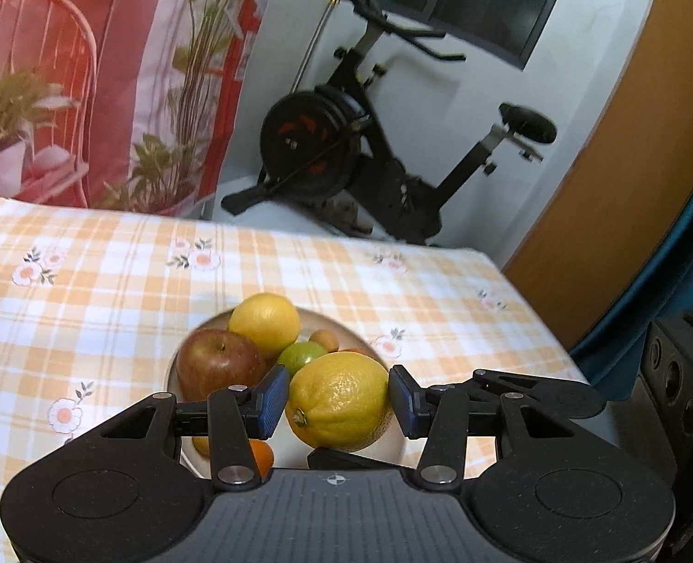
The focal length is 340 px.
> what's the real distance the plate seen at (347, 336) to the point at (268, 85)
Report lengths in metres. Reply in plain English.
From the plate seen at (347, 336) to the point at (268, 85) it is 1.395 meters.
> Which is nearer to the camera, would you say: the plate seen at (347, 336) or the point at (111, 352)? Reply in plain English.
From the camera's viewpoint, the closer of the plate seen at (347, 336) and the point at (111, 352) is the point at (111, 352).
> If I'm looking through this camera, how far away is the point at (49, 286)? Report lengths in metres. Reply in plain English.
The depth of the point at (49, 286) is 0.251 meters.
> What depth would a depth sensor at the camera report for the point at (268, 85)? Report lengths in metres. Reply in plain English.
The point at (268, 85) lies at roughly 1.318 meters from the camera.
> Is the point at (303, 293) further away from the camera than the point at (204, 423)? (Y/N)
Y
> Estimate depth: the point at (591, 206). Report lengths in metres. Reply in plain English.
From the lens, the point at (591, 206) is about 0.684 meters away.
